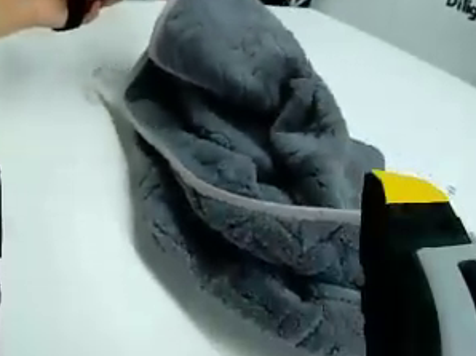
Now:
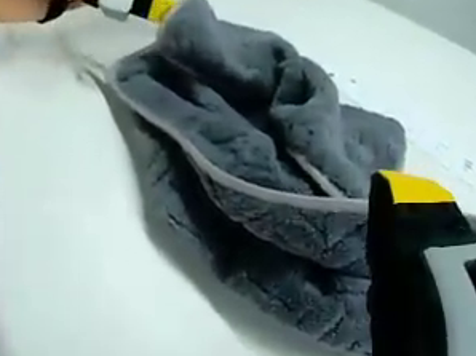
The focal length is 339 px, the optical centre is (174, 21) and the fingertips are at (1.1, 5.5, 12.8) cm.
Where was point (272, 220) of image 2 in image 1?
[252, 227]
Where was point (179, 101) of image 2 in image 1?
[173, 123]
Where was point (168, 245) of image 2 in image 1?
[154, 255]
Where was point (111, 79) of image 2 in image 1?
[118, 99]
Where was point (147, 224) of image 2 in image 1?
[136, 235]
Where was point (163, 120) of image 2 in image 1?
[157, 138]
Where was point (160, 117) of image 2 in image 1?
[154, 136]
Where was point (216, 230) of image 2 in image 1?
[198, 239]
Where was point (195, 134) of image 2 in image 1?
[185, 155]
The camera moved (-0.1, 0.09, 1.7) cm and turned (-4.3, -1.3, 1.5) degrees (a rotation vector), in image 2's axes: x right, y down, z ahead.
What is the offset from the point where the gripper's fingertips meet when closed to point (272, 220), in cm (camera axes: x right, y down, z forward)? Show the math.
Same point in image 1: (252, 227)
Lens distortion: too large to triangulate
Depth by eye ≈ 14.5 cm
Right of the camera ≈ 5.0 cm
Down from the camera ≈ 10.1 cm
From the fingertips = (right, down, depth) - fingertips = (5.0, 10.1, 14.5) - (1.1, 5.5, 12.8) = (3.9, 4.6, 1.7) cm
Would the fingertips close on that exact spot? no
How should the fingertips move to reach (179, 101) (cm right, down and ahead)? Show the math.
Same point in image 1: (173, 123)
Lens distortion: small
Corrected for the turn = (173, 123) rotated by (4.3, 1.3, -1.5) degrees = (183, 96)
Parallax in y = 96 - 101 = -5 px, too small to triangulate
Depth by eye ≈ 26.7 cm
Right of the camera = (x - centre x) * depth / focal length = (179 - 174) * 26.7 / 339 = 0.4 cm
Down from the camera = (y - centre y) * depth / focal length = (101 - 21) * 26.7 / 339 = 6.3 cm
From the fingertips = (right, down, depth) - fingertips = (0.4, 6.3, 26.7) - (1.1, 5.5, 12.8) = (-0.7, 0.8, 13.9) cm
Would the fingertips close on that exact spot? no
